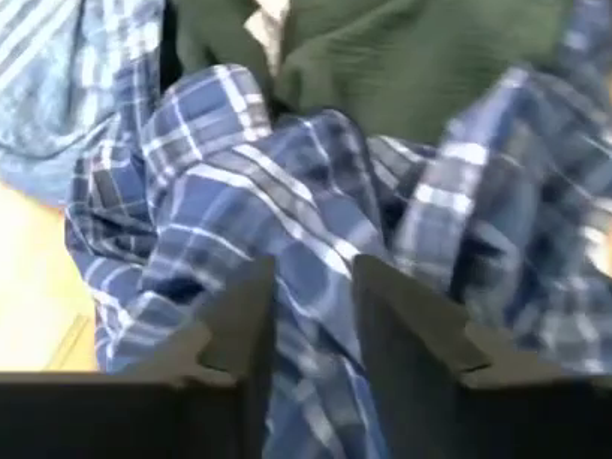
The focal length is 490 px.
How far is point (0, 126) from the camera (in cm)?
39.2
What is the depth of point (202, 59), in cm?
31.0
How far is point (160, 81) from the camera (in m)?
0.329
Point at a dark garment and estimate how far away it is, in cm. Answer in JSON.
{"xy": [431, 2], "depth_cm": 31.2}
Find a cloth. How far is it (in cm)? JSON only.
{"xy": [45, 23], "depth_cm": 38.7}
